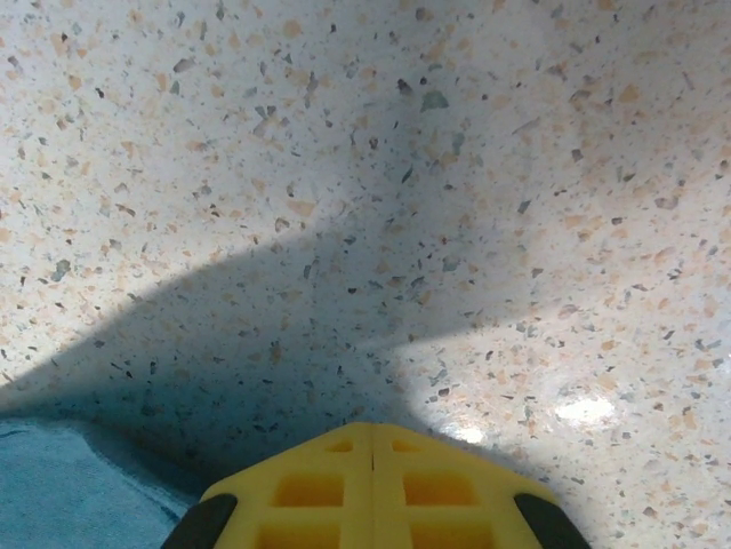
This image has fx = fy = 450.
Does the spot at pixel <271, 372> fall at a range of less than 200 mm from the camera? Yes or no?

Yes

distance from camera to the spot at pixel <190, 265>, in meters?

0.110 m

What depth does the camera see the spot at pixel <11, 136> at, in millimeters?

104 mm

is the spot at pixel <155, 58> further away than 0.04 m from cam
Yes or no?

Yes

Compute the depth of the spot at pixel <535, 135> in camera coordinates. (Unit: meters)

0.093 m

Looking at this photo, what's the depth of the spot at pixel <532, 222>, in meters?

0.098 m

